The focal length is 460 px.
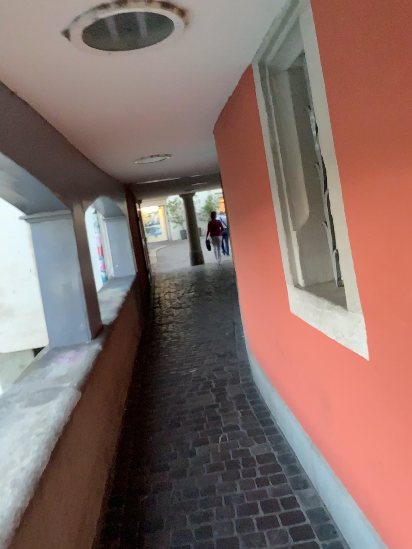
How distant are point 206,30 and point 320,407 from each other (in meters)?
1.53

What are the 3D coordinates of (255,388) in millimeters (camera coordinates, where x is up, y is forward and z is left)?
(-841, 3230, -354)

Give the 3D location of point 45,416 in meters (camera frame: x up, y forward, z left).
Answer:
(-0.60, 1.87, 0.65)

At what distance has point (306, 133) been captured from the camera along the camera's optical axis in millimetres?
1961

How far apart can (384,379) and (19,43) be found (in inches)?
58.8

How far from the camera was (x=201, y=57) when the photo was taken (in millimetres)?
1856

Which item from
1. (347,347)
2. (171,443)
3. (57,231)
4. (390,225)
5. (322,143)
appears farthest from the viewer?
(57,231)

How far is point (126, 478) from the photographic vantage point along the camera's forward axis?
240 centimetres

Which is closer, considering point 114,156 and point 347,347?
point 347,347

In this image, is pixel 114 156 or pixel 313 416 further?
pixel 114 156

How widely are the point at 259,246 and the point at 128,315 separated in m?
1.87

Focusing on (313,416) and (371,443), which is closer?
(371,443)

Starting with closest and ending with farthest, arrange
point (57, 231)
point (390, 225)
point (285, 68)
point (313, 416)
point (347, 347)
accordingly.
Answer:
point (390, 225) → point (347, 347) → point (285, 68) → point (313, 416) → point (57, 231)

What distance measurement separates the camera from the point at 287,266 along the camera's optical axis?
7.23 feet

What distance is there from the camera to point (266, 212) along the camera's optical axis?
2576mm

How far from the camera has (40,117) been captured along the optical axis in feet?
7.48

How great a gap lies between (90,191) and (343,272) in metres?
2.74

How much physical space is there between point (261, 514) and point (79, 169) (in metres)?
2.54

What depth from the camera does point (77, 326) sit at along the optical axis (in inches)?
120

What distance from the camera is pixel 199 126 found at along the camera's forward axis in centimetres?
319

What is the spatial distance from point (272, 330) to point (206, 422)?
813mm

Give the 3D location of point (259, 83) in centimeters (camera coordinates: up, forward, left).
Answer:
(80, 198, -24)

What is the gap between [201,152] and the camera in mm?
4496
